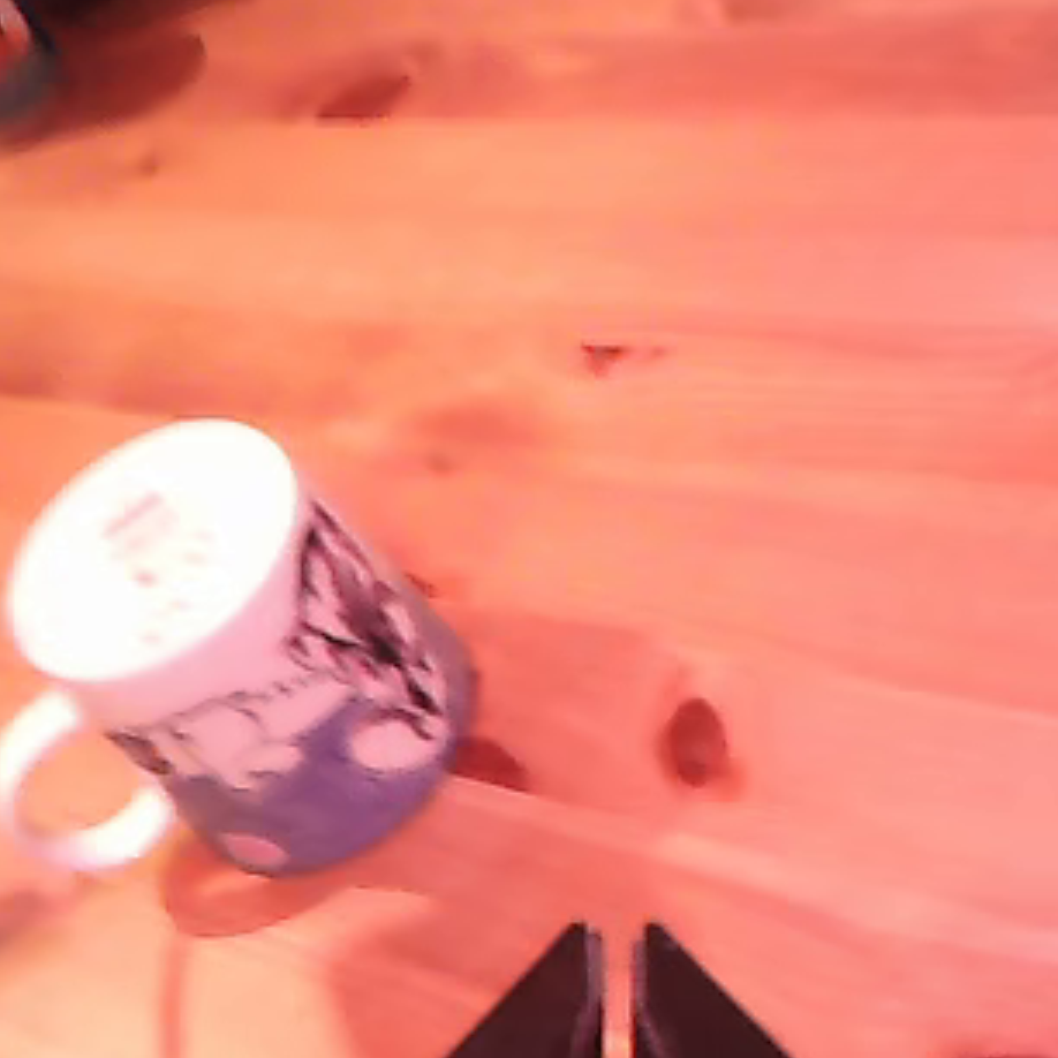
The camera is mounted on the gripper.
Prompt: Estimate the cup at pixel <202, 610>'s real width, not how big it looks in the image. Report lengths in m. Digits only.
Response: 0.107

